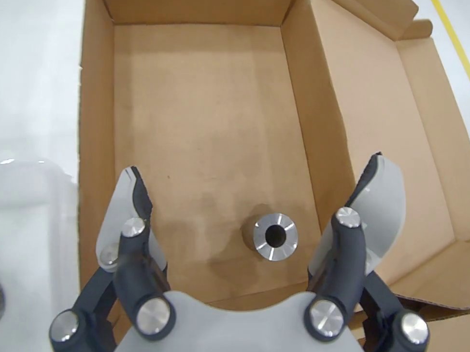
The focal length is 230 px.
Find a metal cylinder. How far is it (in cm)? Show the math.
Position in the image: (272, 236)
Opposite edges: (266, 215), (275, 260)
Apparent size = sqrt((275 - 266)^2 + (260 - 215)^2) = 46 px
Real size ≈ 3.6 cm
Depth = focal length * real size / apparent size = 230 * 3.6 / 46 = 18.0 cm
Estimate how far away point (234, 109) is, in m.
0.259
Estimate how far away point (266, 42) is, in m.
0.287
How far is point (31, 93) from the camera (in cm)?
22.7
